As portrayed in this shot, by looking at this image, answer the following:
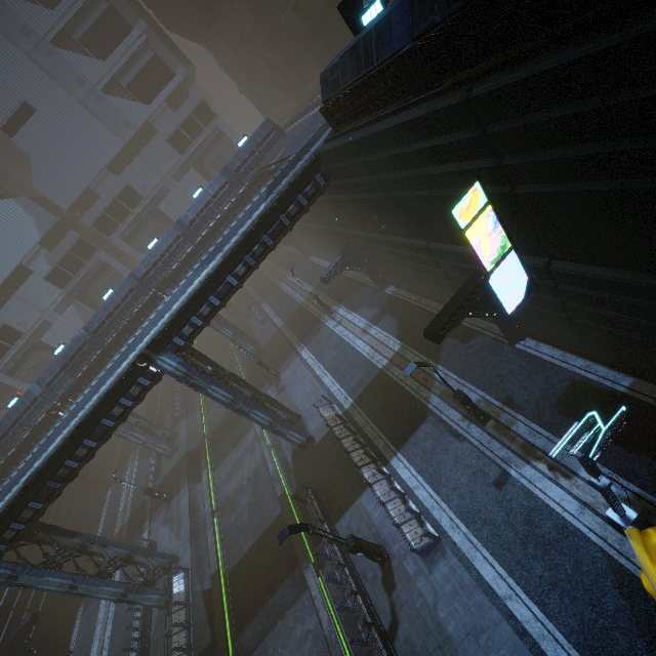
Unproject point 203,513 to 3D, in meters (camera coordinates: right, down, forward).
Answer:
(-10.14, 15.06, 26.70)

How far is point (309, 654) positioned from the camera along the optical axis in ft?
50.2

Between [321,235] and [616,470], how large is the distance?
24.8 m

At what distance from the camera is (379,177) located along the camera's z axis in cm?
1366

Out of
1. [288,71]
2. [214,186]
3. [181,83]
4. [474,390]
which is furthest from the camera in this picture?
[181,83]

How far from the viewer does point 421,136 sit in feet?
32.1

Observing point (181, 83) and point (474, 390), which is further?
point (181, 83)

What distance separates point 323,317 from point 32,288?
43304 millimetres

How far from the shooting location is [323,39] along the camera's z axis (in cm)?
3064

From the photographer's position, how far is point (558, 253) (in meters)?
10.1

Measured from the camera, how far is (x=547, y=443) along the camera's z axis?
13.0m

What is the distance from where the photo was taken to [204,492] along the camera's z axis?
90.2 ft

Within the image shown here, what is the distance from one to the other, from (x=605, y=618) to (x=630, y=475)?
14.1 ft

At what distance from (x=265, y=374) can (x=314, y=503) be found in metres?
15.5

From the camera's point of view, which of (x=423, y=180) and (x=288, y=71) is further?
(x=288, y=71)

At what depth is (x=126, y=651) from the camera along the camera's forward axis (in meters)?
20.6

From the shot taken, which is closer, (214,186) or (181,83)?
(214,186)

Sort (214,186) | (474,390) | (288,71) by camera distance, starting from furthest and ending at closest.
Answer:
(288,71) → (214,186) → (474,390)

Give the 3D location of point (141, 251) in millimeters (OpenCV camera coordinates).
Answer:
(-27916, -11459, 49219)

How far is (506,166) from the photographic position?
8.44 metres

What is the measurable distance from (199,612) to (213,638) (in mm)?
1839

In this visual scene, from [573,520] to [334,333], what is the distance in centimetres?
1936

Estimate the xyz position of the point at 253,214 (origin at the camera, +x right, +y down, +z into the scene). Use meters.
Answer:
(-3.66, -5.57, 16.14)
